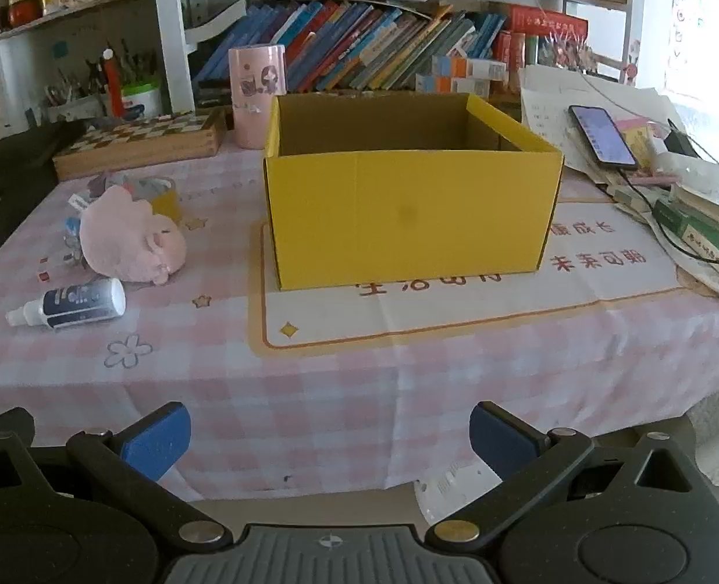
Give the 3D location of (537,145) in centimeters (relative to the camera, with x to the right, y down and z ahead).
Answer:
(16.0, -13.0, 35.1)

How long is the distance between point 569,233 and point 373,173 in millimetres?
271

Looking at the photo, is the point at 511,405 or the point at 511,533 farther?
the point at 511,405

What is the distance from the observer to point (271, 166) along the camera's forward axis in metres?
0.291

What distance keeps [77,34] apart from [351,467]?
1.128m

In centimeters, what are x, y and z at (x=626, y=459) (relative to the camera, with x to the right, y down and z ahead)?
(5.5, 3.3, 7.2)

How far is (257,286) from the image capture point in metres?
0.367

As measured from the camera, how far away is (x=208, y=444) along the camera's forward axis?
327mm

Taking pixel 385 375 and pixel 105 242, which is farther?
pixel 105 242

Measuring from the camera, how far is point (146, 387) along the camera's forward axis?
0.282 meters

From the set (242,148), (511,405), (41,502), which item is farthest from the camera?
(242,148)

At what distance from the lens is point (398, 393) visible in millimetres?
313

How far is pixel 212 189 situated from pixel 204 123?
180 millimetres

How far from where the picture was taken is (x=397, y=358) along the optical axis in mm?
304

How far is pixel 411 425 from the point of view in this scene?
341mm

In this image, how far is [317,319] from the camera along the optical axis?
33.5cm

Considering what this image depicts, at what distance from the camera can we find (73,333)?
12.32 inches

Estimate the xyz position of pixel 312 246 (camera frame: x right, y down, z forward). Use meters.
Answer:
(-0.037, -0.035, 0.338)

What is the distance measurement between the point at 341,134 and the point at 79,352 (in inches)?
14.40

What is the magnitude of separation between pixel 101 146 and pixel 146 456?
2.185 ft

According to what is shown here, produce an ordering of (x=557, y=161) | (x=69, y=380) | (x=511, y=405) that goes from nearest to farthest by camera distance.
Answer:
(x=69, y=380), (x=557, y=161), (x=511, y=405)

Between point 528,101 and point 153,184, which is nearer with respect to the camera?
point 153,184

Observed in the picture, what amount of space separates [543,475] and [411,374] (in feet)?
0.776
